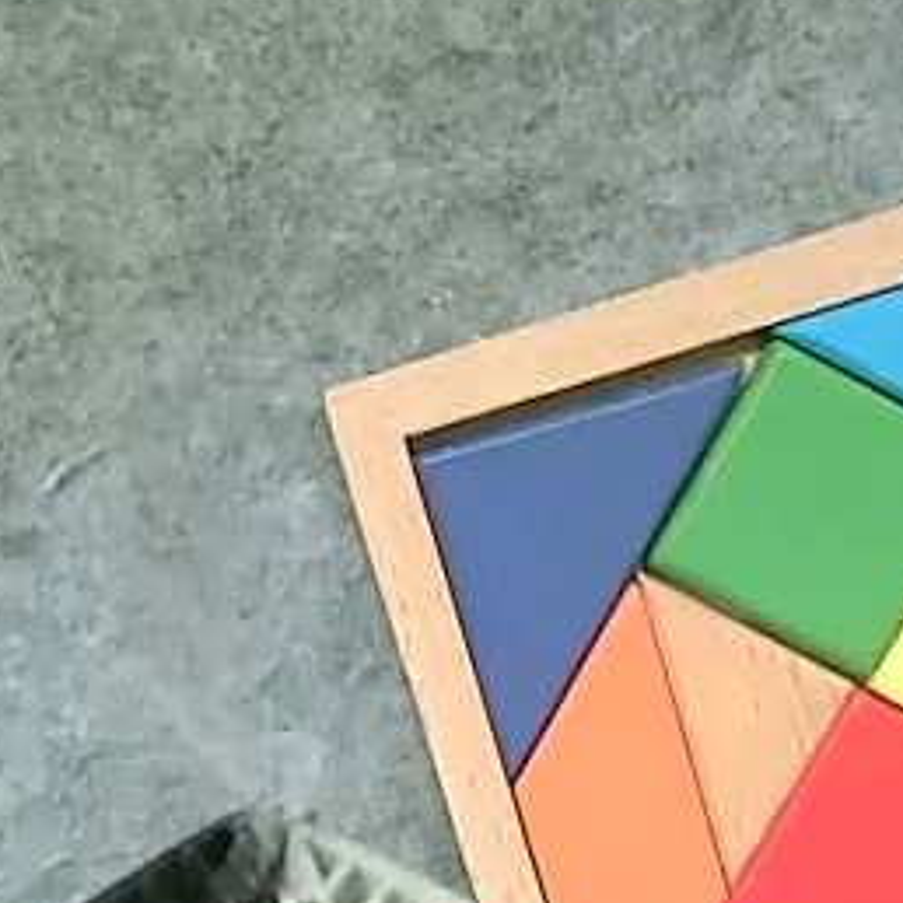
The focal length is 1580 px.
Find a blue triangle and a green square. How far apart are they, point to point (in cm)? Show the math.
Blue triangle: at (551, 498), depth ~ 22.3 cm
Green square: at (813, 523), depth ~ 21.8 cm
Gap in the image plane ~ 3.6 cm
Depth gap = 22.3 - 21.8 = 0.5 cm
Straight-line distance = sqrt(gap in the image plane**2 + depth gap**2) = sqrt(3.6**2 + 0.5**2) = 3.6 cm
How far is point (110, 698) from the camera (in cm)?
23.7
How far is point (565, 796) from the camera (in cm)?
22.8
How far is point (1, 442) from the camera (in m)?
0.232
